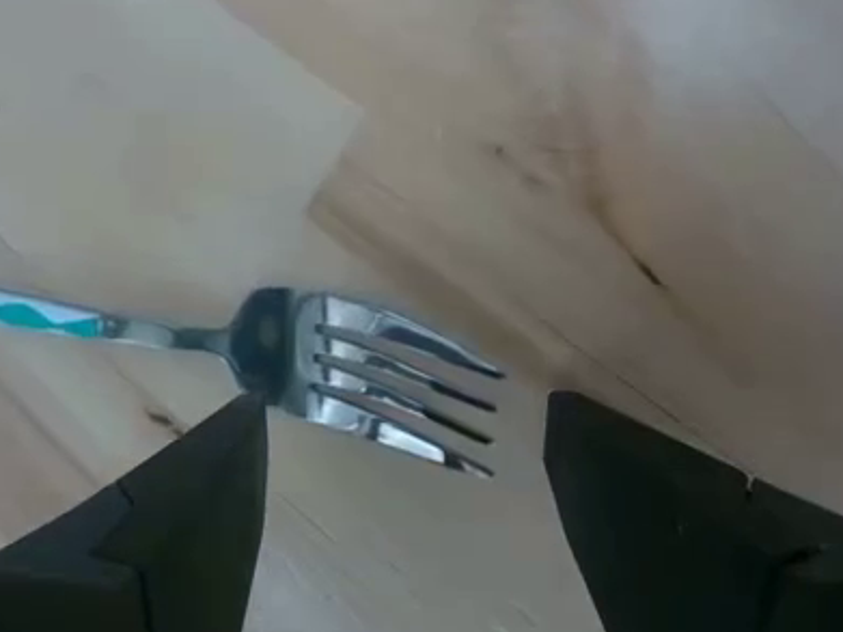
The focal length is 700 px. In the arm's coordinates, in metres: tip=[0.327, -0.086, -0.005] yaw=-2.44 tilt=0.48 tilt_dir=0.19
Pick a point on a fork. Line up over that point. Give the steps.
Fork: at (167, 335)
Where the gripper would land: (426, 402)
Offset right in the image: about -0.052 m
Offset up in the image: about 0.008 m
Image right, in the arm's axes = (cos(yaw), sin(yaw)) = (cos(-2.44), sin(-2.44)) = (-0.764, -0.645)
Image up, in the arm's axes = (-sin(yaw), cos(yaw)) = (0.645, -0.764)
Move = offset right * image right + offset up * image up = -0.052 * (-0.764, -0.645) + 0.008 * (0.645, -0.764) = (0.045, 0.027) m
New position = tip + move = (0.327, -0.086) + (0.045, 0.027) = (0.372, -0.059) m
Length of the move = sqrt(0.045^2 + 0.027^2) = 0.052 m
Already lined up (within 0.02 m)? 0.052 >= 0.02, so no
